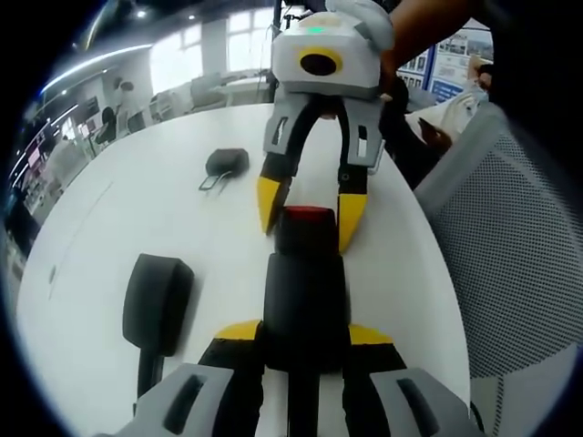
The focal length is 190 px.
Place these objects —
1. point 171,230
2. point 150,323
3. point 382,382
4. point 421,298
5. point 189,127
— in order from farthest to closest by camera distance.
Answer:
point 189,127 → point 171,230 → point 421,298 → point 150,323 → point 382,382

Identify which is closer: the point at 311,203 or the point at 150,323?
the point at 150,323

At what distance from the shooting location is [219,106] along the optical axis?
2.159m

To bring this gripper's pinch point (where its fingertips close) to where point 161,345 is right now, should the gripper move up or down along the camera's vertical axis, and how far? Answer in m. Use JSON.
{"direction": "down", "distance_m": 0.021}

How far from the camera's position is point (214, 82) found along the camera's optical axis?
224.7 cm

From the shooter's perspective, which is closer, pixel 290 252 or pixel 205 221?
pixel 290 252

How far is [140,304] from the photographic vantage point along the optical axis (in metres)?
0.099

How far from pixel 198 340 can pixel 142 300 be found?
0.051 meters

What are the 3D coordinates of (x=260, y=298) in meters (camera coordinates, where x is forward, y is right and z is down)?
(0.138, -0.029, 0.048)

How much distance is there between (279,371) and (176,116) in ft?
14.698

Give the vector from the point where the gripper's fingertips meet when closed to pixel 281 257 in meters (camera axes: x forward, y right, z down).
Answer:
(0.009, -0.016, -0.043)

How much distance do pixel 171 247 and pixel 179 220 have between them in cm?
3.6

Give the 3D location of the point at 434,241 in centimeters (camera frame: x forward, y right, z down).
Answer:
(17.6, 15.0, 0.8)

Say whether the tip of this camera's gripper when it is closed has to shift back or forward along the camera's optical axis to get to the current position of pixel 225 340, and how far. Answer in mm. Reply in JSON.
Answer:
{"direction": "back", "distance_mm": 36}

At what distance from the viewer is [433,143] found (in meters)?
0.593

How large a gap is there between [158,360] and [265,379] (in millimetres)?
86

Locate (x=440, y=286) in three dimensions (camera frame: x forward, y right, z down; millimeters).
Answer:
(142, 133, 49)

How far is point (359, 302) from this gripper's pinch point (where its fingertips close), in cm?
4.8

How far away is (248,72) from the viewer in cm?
283.4

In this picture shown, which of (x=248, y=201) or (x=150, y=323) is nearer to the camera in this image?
(x=150, y=323)

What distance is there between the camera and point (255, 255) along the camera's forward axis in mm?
162

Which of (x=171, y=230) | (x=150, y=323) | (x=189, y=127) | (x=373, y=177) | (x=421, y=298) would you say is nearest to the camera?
(x=150, y=323)

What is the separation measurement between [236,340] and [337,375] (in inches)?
2.87

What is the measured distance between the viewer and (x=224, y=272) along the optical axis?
15.0cm

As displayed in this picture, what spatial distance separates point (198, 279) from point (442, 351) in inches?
8.47

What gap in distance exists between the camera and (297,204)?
0.204m

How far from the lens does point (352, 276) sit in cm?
15.1
